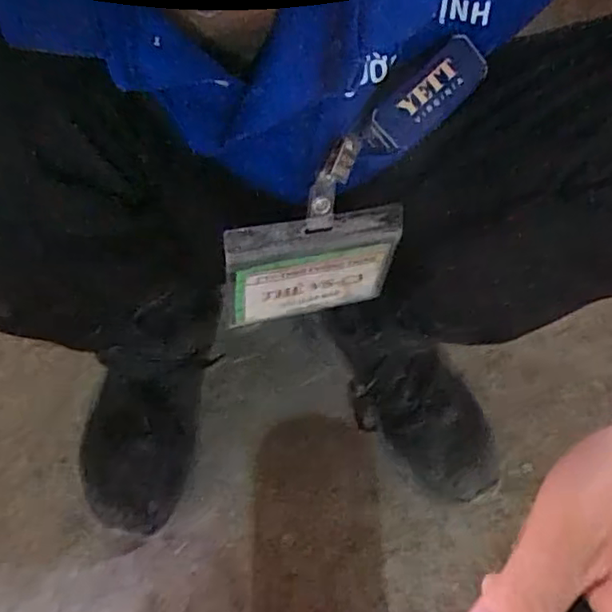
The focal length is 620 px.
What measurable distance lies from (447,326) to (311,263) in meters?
0.174

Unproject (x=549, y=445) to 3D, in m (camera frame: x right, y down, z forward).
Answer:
(0.231, 0.132, 0.586)

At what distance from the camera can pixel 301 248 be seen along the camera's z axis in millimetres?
337

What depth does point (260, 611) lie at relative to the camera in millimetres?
487

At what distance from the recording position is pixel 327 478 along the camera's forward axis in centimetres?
55.6

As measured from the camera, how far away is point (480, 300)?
43.5 cm

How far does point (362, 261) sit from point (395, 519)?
0.899 feet

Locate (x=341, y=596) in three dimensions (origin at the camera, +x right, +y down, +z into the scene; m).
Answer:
(0.029, 0.234, 0.498)

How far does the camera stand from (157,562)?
1.656ft

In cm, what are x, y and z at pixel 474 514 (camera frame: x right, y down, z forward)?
(15.2, 18.8, 55.6)

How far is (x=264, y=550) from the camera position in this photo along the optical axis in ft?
1.692

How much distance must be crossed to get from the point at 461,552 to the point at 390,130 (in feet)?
1.347

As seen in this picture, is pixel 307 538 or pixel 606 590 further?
pixel 307 538

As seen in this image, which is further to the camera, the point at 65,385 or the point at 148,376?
the point at 65,385

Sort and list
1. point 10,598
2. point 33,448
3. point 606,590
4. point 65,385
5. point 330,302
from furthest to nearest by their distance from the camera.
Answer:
point 65,385
point 33,448
point 10,598
point 330,302
point 606,590

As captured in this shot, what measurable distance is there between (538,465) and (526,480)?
2.2 centimetres

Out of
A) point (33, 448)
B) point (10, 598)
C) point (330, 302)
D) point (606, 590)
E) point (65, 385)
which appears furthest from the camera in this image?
point (65, 385)

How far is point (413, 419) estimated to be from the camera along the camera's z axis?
0.538 metres

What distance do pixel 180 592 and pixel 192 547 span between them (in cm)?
3.6

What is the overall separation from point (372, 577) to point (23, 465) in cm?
31.2

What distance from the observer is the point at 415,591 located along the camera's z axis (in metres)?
0.516

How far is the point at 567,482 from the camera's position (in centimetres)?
21.0
